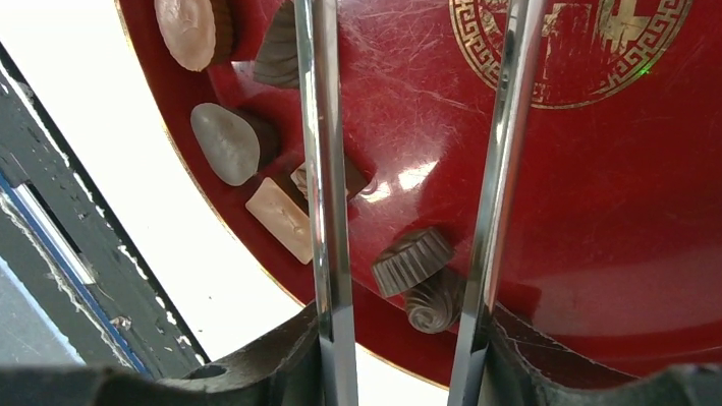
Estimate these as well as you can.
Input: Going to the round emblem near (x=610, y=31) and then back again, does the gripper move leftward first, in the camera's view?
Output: No
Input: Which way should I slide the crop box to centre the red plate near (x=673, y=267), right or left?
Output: Right
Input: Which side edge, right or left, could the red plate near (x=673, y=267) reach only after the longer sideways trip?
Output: Left
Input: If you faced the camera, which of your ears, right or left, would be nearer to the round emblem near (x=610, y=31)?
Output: Left
